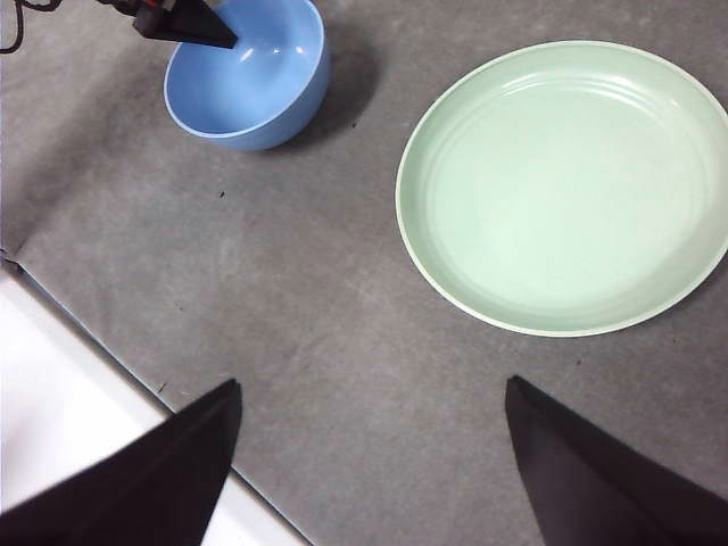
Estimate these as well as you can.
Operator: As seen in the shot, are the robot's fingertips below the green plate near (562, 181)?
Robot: Yes
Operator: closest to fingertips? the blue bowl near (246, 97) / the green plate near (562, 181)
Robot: The green plate
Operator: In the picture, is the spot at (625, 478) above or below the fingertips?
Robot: Below
